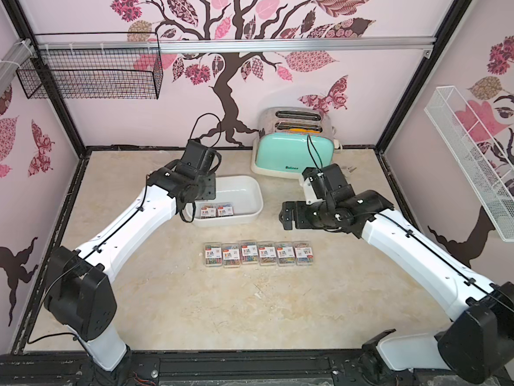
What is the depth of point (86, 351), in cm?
56.9
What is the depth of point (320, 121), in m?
1.083
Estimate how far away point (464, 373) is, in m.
0.442
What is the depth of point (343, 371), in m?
0.748
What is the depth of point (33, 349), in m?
0.791
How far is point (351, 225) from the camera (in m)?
0.579
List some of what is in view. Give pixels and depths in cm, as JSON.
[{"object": "paper clip box", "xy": [304, 256], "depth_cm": 92.8}, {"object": "paper clip box", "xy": [248, 250], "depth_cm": 93.3}, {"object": "paper clip box", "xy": [213, 251], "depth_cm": 93.1}, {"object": "paper clip box side-left", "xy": [231, 252], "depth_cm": 93.0}, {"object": "paper clip box", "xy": [286, 250], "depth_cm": 93.0}, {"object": "paper clip box", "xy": [268, 251], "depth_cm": 93.3}]
